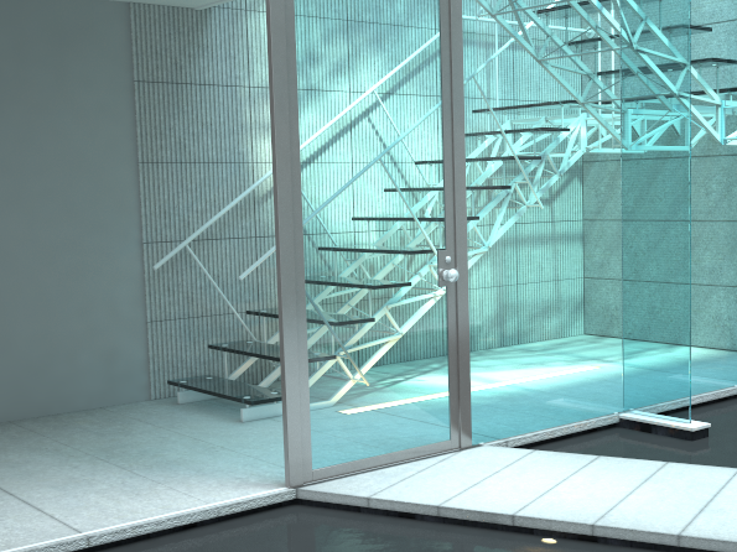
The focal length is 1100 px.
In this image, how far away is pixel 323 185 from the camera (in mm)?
3949

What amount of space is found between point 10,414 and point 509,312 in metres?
2.46

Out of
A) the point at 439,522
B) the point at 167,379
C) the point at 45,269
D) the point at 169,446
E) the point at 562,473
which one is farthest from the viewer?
the point at 167,379

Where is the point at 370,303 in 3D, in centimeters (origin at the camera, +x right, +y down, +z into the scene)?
(1, 10, 409)

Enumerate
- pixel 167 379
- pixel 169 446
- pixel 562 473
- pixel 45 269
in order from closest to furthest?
1. pixel 562 473
2. pixel 169 446
3. pixel 45 269
4. pixel 167 379

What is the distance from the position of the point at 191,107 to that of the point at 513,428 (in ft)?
8.16

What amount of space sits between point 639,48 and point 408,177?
1.34 m

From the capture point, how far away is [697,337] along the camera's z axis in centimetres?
528

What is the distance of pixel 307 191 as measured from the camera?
12.8 feet

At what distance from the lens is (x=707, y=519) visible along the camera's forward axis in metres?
3.32

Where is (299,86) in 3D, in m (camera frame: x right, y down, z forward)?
(-0.24, -0.66, 3.87)

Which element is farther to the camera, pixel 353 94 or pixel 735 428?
pixel 735 428

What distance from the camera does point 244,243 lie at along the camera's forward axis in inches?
237

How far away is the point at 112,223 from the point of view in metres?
5.59

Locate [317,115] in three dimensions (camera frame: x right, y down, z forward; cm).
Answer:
(-18, -56, 392)

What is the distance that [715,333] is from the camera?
5365mm

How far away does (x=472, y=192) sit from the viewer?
172 inches

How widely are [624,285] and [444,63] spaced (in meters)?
1.39

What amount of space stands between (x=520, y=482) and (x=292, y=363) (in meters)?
0.91

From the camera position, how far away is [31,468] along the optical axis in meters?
4.38

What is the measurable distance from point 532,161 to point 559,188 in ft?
0.66

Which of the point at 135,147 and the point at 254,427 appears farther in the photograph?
the point at 135,147

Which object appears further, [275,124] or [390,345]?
[390,345]
